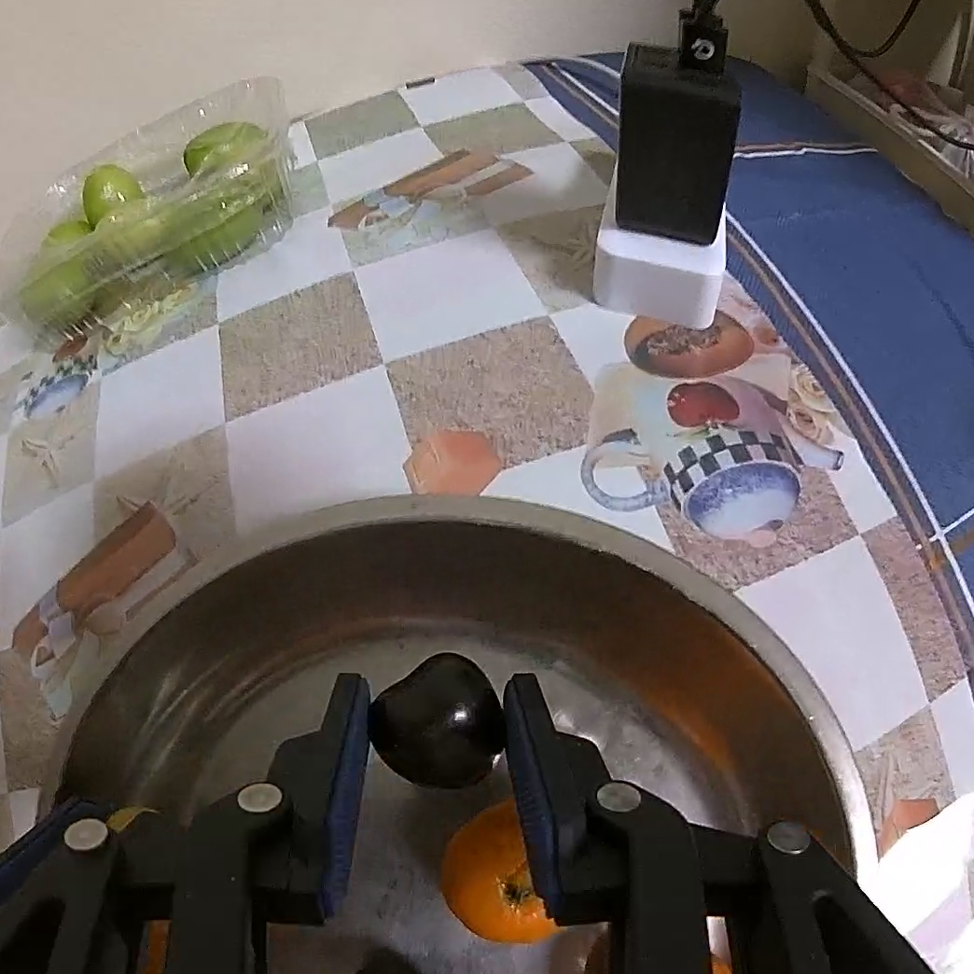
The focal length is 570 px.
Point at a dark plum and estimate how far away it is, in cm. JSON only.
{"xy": [438, 729], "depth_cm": 11.2}
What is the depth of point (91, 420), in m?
0.23
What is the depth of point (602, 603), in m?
0.14
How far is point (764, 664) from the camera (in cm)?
11.8
